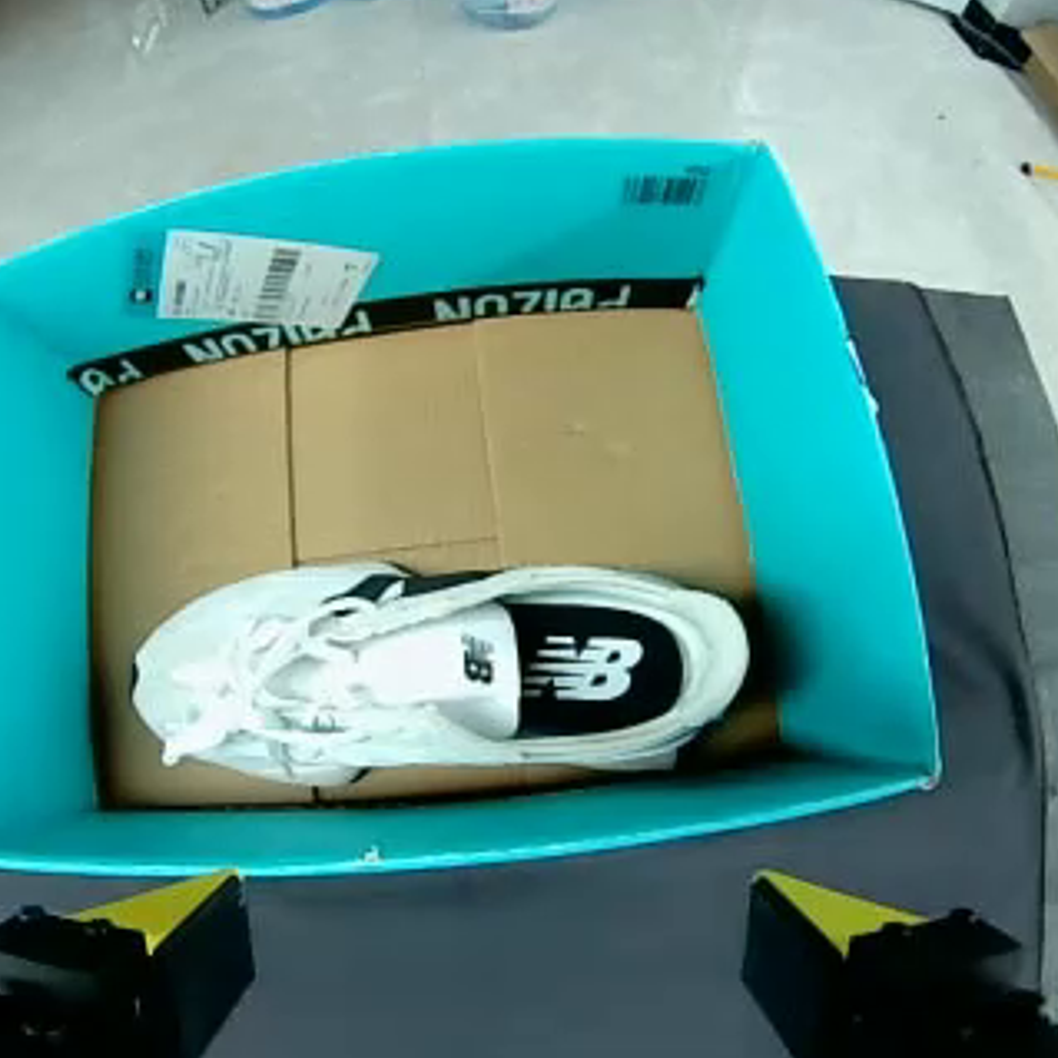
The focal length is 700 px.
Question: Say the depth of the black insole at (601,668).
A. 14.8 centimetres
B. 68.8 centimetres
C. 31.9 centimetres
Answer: C

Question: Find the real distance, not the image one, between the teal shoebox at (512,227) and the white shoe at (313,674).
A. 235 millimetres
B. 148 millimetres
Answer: A

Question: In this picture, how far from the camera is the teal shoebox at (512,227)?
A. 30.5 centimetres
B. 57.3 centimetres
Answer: A

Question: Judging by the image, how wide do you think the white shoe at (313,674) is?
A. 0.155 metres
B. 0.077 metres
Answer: B

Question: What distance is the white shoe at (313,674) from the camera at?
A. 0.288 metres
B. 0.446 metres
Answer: A

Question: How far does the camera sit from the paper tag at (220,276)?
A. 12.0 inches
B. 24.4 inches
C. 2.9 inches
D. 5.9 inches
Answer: A

